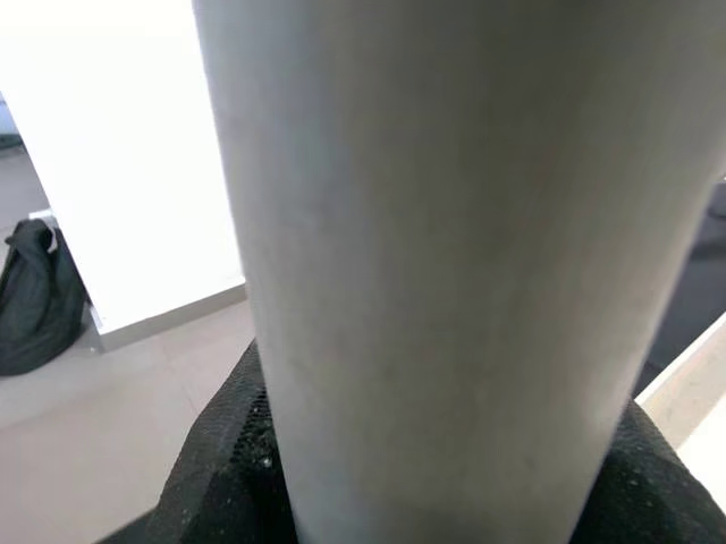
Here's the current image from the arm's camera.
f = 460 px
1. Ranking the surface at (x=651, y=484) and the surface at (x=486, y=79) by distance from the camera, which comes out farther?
the surface at (x=651, y=484)
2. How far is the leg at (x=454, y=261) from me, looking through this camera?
4.5 centimetres
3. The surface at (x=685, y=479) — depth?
6.1 centimetres
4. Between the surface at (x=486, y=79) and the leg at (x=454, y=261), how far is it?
1.7 centimetres
